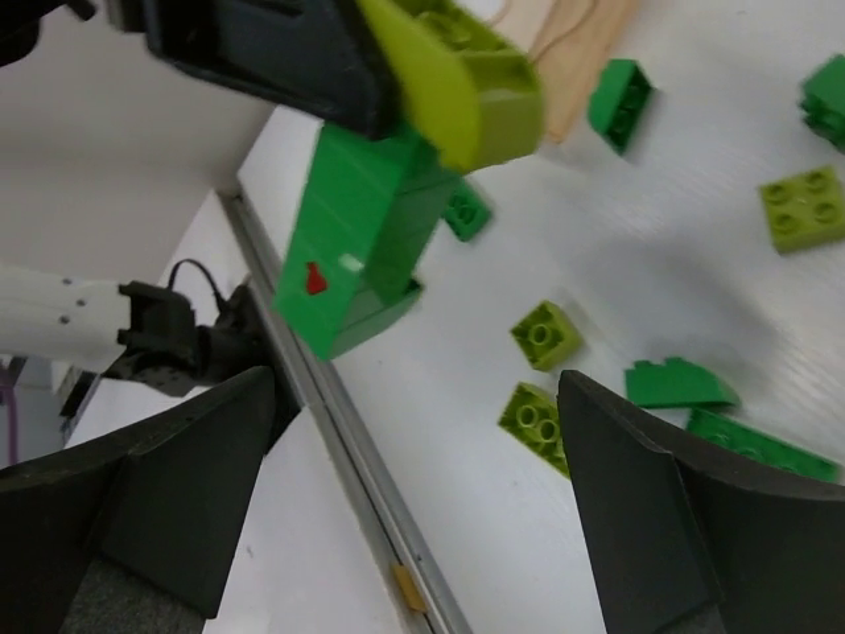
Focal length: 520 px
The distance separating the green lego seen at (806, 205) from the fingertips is 21.8cm.
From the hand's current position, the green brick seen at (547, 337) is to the right.
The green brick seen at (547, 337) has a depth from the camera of 31.6cm.
